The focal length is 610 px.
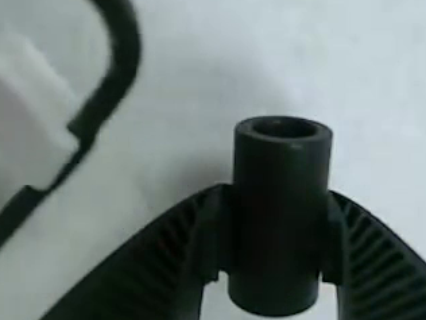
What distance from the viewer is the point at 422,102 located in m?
0.139

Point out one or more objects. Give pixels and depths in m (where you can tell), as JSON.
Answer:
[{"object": "black sleeve", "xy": [282, 203], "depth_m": 0.123}, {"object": "white connector", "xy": [16, 107]}]

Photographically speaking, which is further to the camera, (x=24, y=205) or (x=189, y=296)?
(x=24, y=205)

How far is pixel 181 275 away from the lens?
0.343 ft

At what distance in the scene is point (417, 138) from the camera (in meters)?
0.140

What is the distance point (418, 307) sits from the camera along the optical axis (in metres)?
0.093

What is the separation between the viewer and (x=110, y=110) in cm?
15.0

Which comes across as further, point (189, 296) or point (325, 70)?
point (325, 70)

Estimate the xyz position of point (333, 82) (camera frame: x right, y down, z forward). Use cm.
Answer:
(2.9, -1.8, 14.2)

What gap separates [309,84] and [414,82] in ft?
0.083

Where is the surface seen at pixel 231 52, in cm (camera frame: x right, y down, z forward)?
(0.4, -2.6, 14.4)

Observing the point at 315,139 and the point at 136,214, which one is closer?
the point at 315,139

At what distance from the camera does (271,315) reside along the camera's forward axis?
0.431ft

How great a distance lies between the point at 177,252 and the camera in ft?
0.367

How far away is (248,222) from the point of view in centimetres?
12.7

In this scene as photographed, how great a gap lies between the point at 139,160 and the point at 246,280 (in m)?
0.040

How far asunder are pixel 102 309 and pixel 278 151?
44 mm
